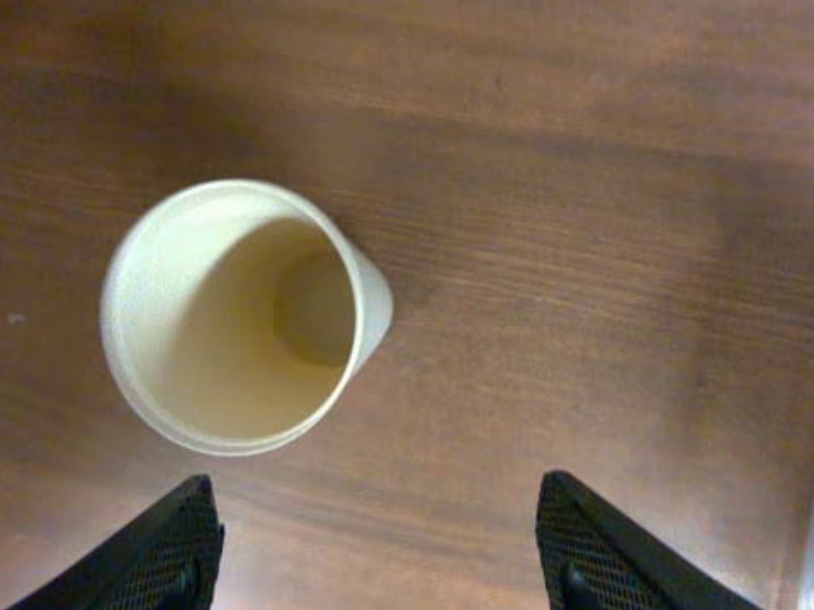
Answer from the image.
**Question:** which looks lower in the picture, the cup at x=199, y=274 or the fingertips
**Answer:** the fingertips

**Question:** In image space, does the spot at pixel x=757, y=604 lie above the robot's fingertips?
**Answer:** no

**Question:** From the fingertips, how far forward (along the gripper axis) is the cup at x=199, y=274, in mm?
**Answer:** 146 mm

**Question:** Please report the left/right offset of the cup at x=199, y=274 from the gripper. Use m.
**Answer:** left: 0.078 m

